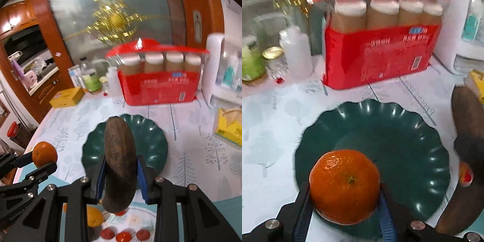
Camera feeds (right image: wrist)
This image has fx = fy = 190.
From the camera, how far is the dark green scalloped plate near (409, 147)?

approx. 12.2 in

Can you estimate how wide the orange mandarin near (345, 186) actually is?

approx. 1.6 in

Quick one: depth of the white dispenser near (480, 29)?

approx. 14.4 in

